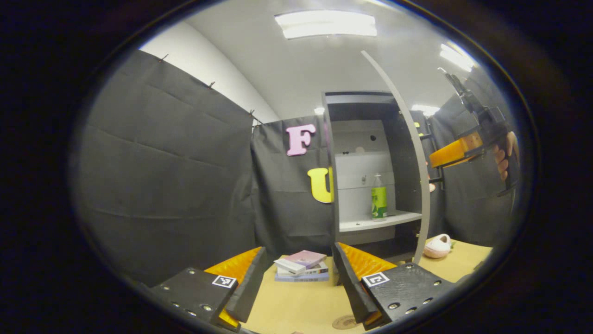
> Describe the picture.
A fisheye view past two gripper fingers shows a table with a small stack of books, an open cabinet holding a green bottle, and dark curtains with colourful letters on them.
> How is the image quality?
Fisheye distortion with dark, vignetted edges
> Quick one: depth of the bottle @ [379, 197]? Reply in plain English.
The bottle @ [379, 197] sits about 0.53 m away.
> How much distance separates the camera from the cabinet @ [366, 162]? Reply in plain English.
Approximately 0.81 m.
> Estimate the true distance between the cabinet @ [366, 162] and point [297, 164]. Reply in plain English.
My estimate is 0.66 m.
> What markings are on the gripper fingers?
Each finger has a small black-and-white square marker on it.
